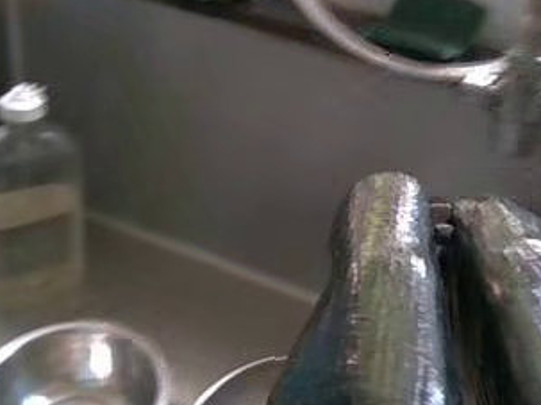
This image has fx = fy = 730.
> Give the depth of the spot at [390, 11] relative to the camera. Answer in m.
Approximately 0.504 m
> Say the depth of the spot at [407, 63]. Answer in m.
Approximately 0.468 m
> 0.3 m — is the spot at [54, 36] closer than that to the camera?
No
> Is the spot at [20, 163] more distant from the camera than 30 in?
No
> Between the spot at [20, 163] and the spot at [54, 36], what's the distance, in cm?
Approximately 13.8 cm
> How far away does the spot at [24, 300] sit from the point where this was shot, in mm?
Approximately 588 mm
